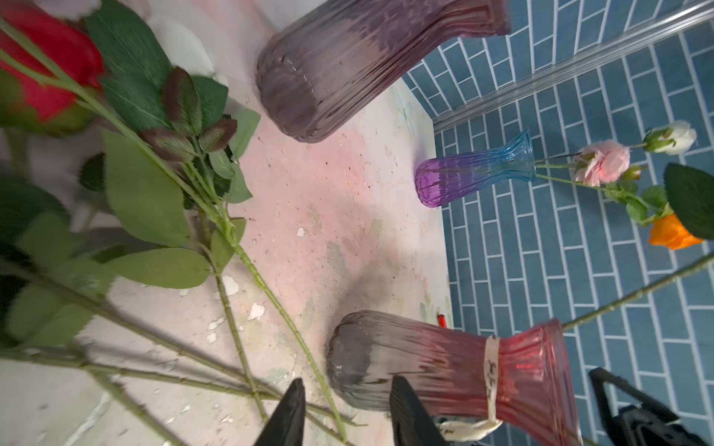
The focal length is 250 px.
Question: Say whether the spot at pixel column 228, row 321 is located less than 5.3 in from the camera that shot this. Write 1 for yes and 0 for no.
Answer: 0

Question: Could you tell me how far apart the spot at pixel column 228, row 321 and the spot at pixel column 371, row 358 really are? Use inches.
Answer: 5.8 in

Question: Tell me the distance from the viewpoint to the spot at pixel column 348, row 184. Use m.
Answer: 0.373 m

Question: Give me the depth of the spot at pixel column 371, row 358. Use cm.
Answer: 26.3 cm

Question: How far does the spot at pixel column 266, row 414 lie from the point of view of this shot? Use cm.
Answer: 22.8 cm

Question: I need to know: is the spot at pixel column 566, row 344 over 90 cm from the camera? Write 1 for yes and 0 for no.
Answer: 0

